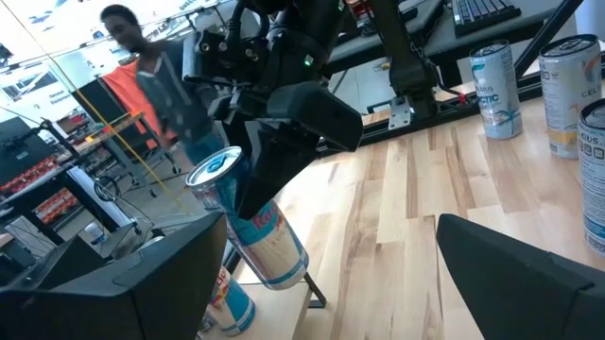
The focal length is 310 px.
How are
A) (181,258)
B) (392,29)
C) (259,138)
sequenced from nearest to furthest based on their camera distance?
(181,258) < (259,138) < (392,29)

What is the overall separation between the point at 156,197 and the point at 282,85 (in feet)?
13.48

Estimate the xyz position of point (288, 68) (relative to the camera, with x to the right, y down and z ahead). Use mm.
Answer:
(-13, -84, 245)

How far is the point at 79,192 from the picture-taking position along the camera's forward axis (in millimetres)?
2997

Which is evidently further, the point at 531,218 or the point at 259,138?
the point at 531,218

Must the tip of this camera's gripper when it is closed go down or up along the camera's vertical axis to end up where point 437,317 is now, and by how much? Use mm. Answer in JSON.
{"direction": "down", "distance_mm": 140}

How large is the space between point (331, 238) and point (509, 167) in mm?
300

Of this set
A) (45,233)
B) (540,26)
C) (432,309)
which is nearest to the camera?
(432,309)

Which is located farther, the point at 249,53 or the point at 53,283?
the point at 53,283

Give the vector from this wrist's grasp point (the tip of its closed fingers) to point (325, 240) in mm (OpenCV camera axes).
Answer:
(25, 96, 413)

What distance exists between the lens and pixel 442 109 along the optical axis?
0.67 metres

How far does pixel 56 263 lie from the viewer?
194.6cm

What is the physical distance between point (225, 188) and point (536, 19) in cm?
91.2

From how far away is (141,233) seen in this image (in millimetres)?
3162

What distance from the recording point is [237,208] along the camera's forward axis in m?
0.24

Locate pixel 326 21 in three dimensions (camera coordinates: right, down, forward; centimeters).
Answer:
(1.8, -12.6, 25.4)

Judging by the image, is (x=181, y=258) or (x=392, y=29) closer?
(x=181, y=258)

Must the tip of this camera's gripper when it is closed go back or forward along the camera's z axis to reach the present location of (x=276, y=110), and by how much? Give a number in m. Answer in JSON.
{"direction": "forward", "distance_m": 0.084}

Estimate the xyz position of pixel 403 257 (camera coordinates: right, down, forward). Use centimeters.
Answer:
(13.5, 11.6, 41.9)

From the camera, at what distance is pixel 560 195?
386mm

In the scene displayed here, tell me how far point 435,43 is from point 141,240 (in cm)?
307.9

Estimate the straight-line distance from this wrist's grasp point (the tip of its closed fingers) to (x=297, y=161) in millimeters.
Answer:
134

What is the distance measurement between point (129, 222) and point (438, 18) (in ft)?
11.16

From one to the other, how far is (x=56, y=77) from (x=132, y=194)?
1949mm

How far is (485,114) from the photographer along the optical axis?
51.8 cm

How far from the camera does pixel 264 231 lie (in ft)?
0.84

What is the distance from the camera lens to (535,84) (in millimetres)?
584
